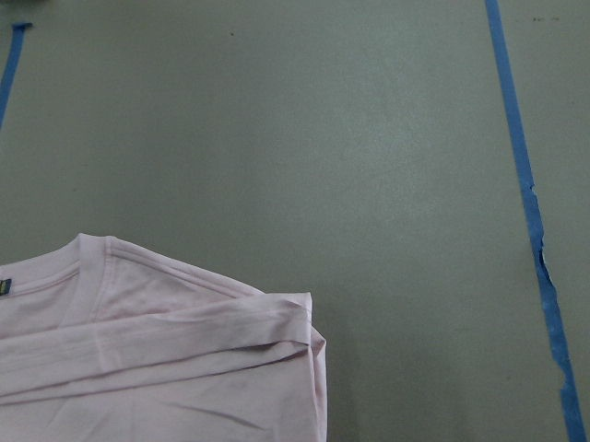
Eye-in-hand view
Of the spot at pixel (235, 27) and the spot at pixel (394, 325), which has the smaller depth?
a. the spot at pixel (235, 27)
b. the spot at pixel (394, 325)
b. the spot at pixel (394, 325)
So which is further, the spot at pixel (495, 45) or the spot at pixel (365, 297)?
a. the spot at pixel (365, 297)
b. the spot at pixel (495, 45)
b. the spot at pixel (495, 45)
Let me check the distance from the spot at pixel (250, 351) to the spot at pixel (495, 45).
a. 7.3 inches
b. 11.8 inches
b. 11.8 inches
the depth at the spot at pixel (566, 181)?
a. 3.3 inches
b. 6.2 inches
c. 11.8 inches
c. 11.8 inches
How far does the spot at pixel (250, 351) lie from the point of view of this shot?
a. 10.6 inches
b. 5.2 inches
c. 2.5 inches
a. 10.6 inches
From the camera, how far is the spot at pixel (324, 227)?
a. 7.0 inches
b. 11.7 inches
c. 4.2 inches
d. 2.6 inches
b. 11.7 inches
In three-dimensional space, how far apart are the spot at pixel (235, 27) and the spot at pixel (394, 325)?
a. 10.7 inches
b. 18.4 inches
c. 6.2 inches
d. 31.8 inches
a. 10.7 inches
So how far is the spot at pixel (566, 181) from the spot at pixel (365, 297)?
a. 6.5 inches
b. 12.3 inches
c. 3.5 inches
a. 6.5 inches
